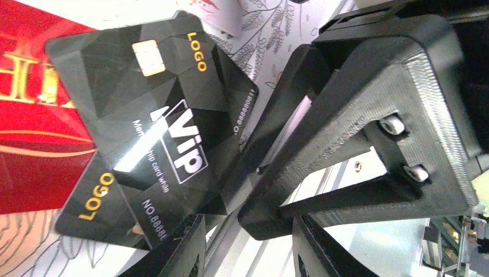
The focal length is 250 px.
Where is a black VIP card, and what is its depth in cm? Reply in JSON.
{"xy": [162, 93], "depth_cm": 9.0}
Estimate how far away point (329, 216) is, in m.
0.093
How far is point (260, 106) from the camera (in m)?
0.132
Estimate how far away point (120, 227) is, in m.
0.082
